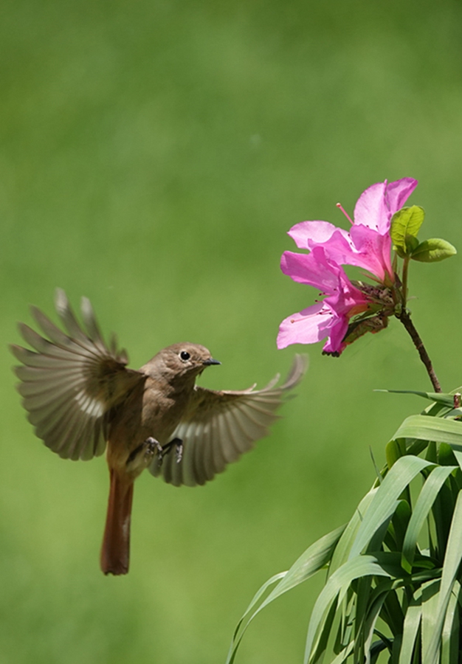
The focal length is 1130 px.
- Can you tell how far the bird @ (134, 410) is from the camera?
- ~73 centimetres
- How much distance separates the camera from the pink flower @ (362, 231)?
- ~50 centimetres
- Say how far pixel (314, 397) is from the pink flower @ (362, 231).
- ~55 centimetres
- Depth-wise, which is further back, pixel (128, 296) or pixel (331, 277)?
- pixel (128, 296)
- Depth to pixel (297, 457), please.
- ~102 centimetres
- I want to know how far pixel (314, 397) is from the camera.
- ~104 centimetres
